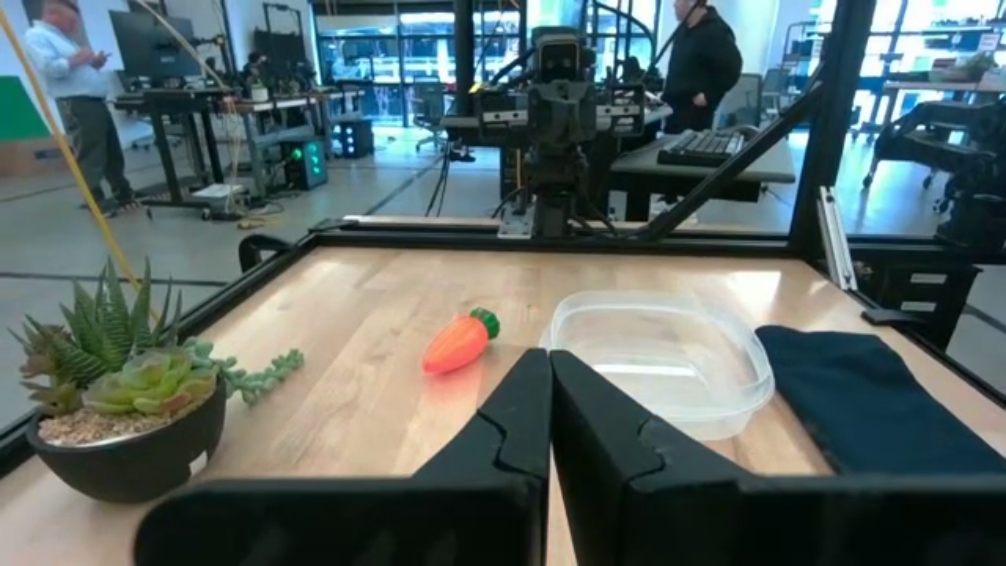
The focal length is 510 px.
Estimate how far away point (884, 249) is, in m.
0.715
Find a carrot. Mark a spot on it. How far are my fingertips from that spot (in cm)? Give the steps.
Where the fingertips would meet: at (554, 376), depth ≈ 11.0 cm
Carrot: at (456, 348), depth ≈ 44.8 cm
Forward = object depth - fingertip depth = 44.8 - 11.0 = 33.8 cm
Right of the fingertips ≈ -5.4 cm
Down from the fingertips ≈ 3.4 cm
Straight-line distance = sqrt(forward^2 + right^2 + down^2) = sqrt(33.8^2 + (-5.4)^2 + 3.4^2) = 34.4 cm
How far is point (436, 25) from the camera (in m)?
4.546
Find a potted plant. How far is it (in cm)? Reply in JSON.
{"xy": [128, 423], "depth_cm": 29.3}
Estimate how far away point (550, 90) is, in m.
0.545
